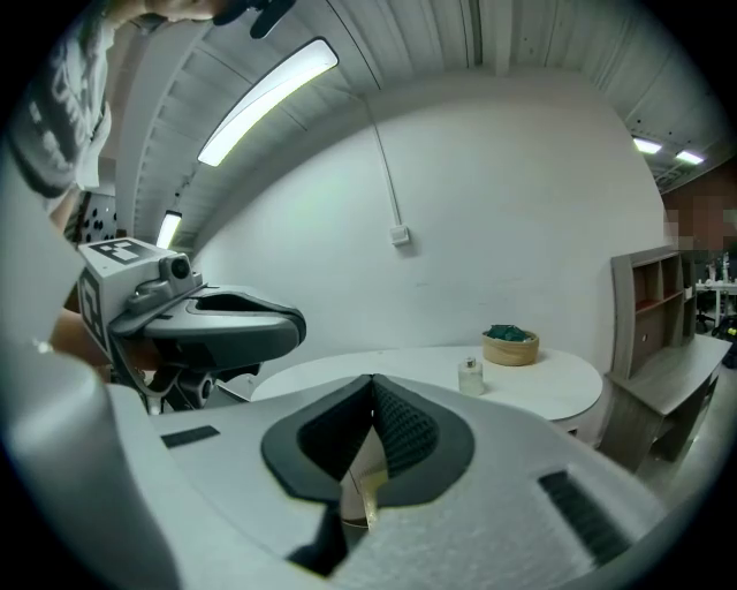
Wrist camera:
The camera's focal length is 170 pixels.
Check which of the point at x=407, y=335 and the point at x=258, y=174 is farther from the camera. point at x=258, y=174
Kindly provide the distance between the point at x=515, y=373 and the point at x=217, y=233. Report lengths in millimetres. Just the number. 3101
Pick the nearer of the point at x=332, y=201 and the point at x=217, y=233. point at x=332, y=201
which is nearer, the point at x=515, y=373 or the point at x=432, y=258 point at x=515, y=373
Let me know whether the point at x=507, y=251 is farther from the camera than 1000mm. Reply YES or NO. NO.
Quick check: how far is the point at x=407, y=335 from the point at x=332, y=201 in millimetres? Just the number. 960
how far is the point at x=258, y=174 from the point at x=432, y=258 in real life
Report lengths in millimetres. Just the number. 1966
